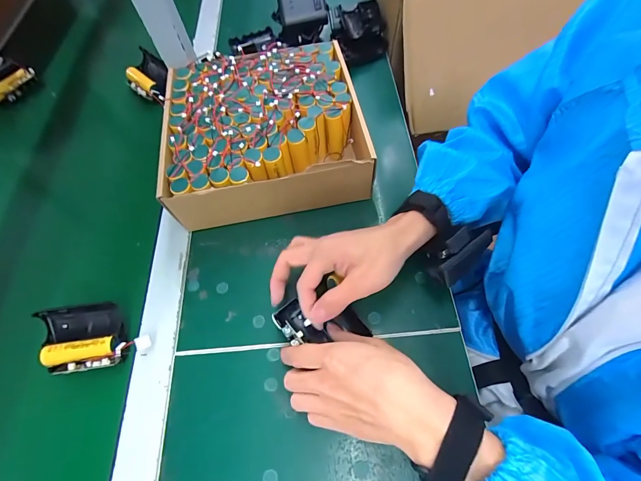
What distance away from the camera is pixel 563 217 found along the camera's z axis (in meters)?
0.256

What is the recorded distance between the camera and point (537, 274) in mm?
276

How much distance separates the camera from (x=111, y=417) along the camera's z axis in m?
0.937

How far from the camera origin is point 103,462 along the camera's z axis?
2.927ft

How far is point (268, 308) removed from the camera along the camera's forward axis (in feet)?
1.202

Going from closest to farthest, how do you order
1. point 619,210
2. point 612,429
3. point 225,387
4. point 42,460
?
1. point 619,210
2. point 612,429
3. point 225,387
4. point 42,460

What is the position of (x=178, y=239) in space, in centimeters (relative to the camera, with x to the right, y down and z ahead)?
(-17.7, -0.2, 41.6)

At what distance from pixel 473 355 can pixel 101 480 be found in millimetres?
1015

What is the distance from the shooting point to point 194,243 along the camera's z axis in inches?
16.33

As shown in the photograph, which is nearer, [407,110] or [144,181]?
[407,110]

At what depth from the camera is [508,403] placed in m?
0.353

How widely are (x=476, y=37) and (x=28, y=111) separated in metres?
0.775

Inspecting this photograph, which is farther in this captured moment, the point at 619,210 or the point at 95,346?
the point at 95,346

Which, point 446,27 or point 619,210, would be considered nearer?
point 619,210

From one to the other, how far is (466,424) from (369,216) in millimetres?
247

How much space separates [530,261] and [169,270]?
37.5 cm

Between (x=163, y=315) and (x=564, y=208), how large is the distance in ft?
1.293

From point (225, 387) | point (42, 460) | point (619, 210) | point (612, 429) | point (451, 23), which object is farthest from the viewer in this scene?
point (42, 460)

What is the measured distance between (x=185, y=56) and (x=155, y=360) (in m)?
0.418

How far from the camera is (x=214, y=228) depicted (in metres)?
0.422

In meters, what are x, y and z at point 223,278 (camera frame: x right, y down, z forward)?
(-0.113, 0.044, 0.389)

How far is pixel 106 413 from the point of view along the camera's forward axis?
92.6 centimetres

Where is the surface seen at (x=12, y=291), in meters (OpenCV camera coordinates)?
(-0.733, 0.123, 0.795)
